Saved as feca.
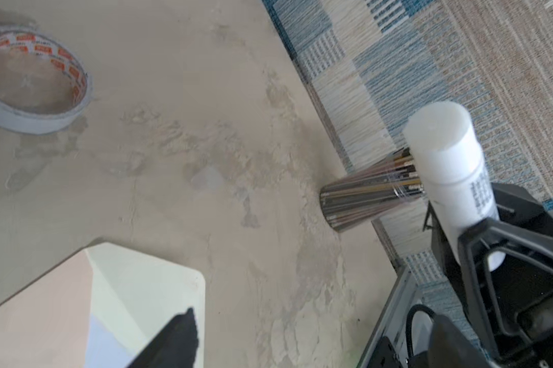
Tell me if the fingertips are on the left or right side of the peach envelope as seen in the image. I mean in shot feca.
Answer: Right.
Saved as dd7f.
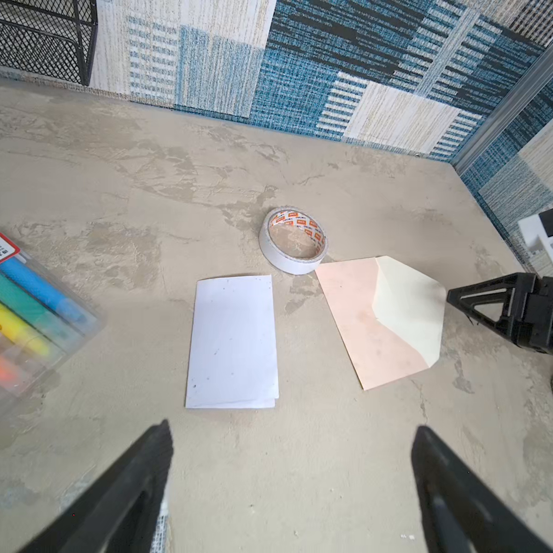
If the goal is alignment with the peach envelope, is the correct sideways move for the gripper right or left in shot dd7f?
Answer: Right.
